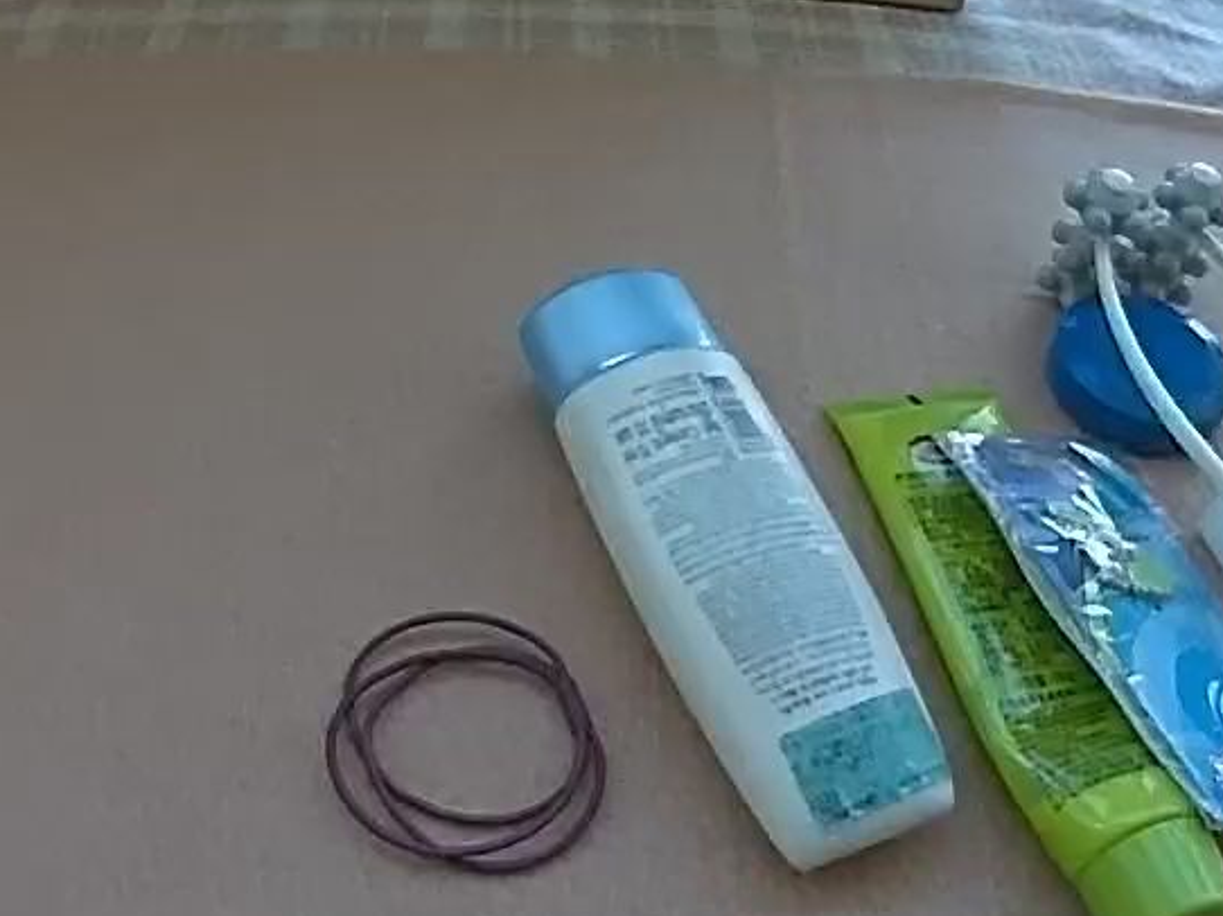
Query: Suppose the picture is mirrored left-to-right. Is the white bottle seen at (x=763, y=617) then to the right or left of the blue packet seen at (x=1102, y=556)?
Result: right
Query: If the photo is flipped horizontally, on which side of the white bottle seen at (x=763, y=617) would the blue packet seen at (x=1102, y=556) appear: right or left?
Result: left
